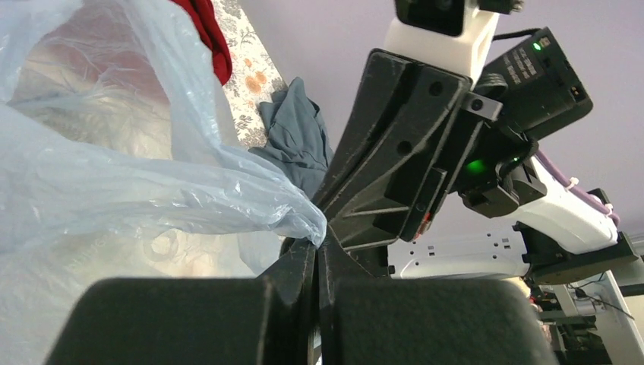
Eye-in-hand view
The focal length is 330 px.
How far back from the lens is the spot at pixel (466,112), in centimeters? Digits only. 18
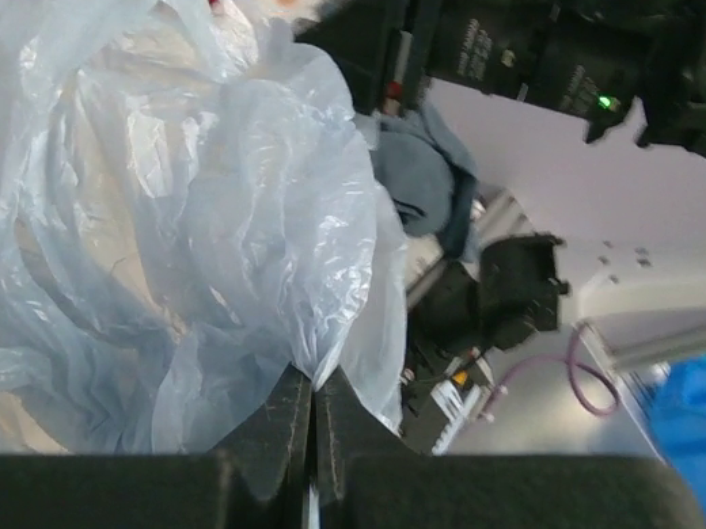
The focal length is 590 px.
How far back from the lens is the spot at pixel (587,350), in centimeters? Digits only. 82
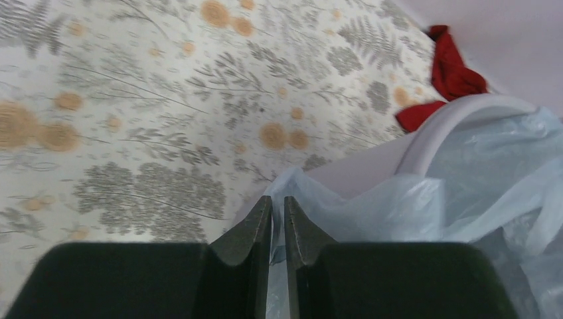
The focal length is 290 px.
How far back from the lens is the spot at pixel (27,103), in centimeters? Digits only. 28
